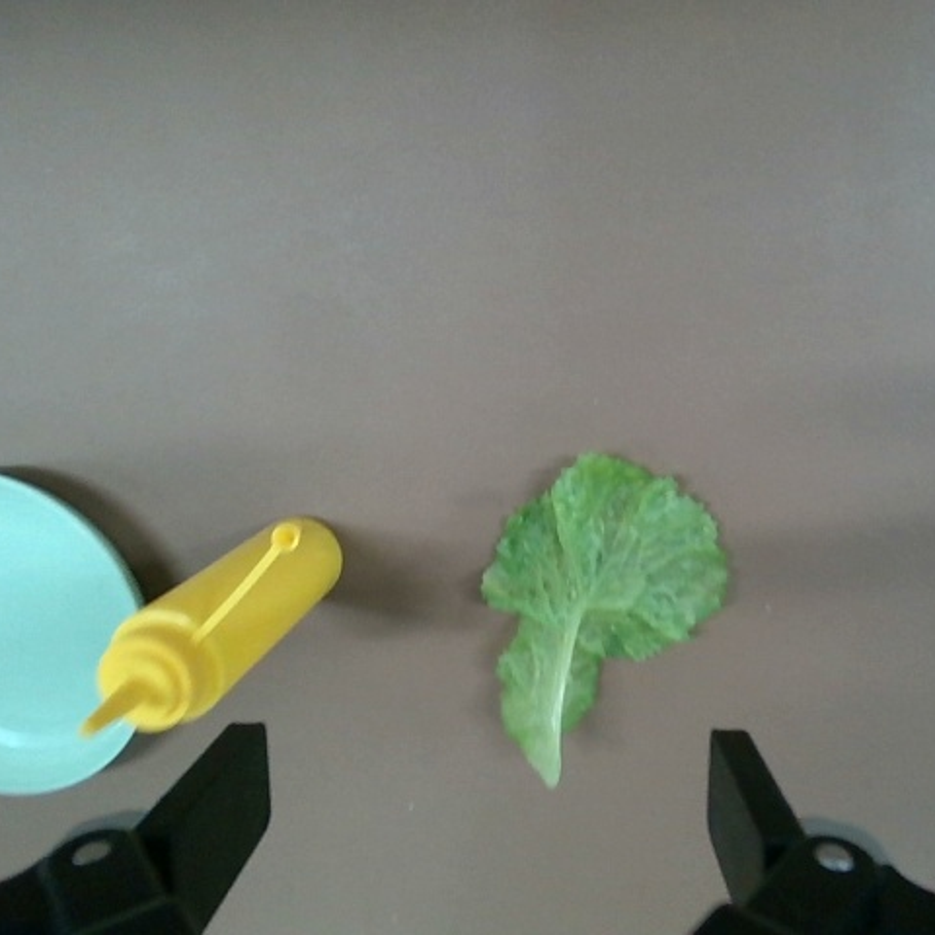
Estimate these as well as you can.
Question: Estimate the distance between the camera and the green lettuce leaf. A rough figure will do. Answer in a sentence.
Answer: It's roughly 39 cm from the lens.

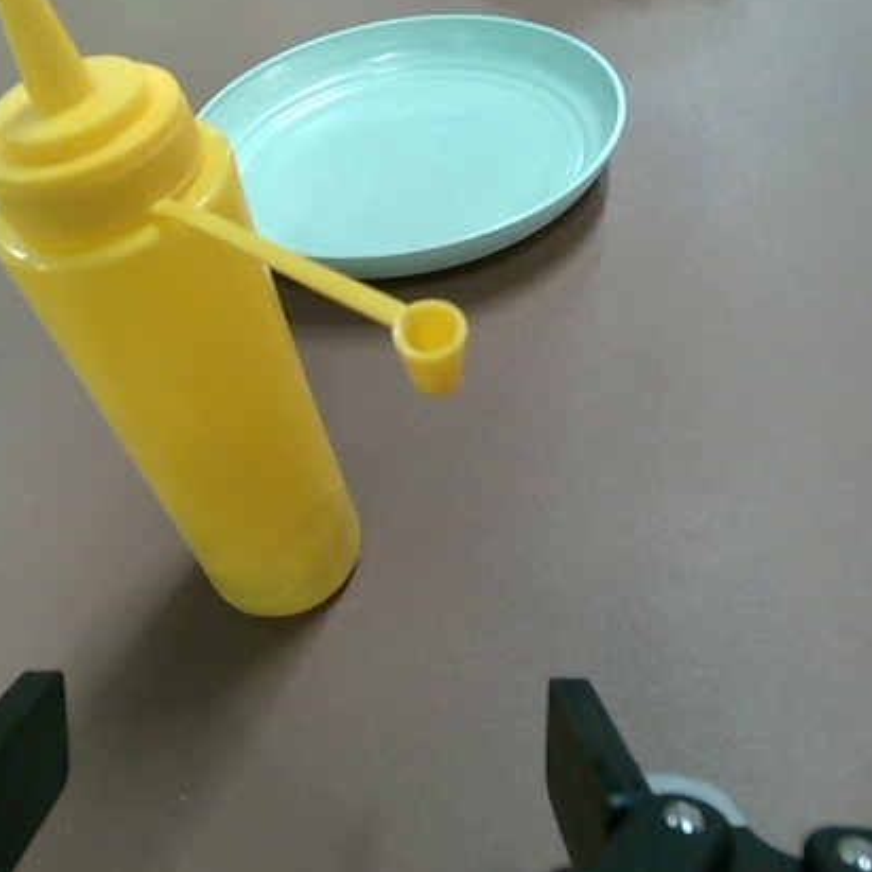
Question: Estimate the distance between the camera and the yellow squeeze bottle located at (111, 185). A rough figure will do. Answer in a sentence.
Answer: It's roughly 13 cm from the lens.

